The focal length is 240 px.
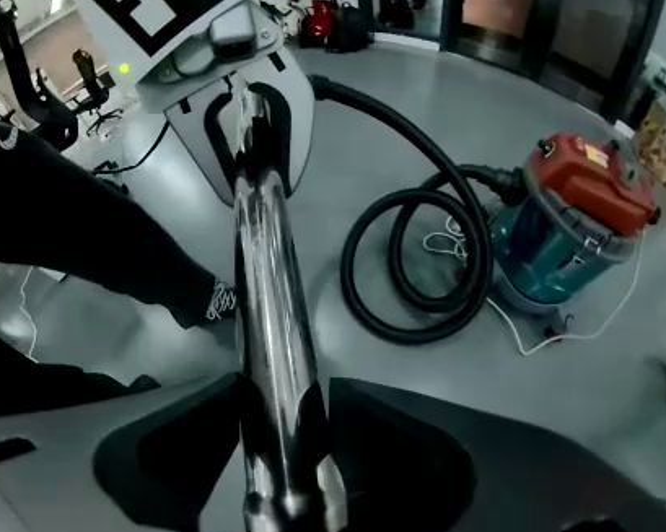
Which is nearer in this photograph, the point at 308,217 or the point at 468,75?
the point at 308,217

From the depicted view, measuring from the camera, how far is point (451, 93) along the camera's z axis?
4.538 ft

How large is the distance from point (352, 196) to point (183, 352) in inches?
30.34

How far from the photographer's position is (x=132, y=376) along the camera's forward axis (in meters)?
0.556

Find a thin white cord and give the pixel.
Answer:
[531, 350]

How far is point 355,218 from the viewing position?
83.9cm

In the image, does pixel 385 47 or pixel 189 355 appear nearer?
pixel 189 355

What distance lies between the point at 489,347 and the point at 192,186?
124.7 cm

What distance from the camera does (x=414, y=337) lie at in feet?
1.973

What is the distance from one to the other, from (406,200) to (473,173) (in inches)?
7.30

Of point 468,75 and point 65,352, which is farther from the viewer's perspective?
point 468,75

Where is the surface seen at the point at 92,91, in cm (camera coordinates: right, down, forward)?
(-298.4, -230.5, 180.9)

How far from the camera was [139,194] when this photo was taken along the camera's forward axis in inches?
38.40

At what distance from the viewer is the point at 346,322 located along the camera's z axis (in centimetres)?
65.7

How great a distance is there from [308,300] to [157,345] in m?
0.489

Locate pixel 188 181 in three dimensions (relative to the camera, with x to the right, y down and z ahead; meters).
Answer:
(-0.666, -0.402, 0.988)

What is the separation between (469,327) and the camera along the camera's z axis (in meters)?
0.642

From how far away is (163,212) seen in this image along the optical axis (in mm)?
896
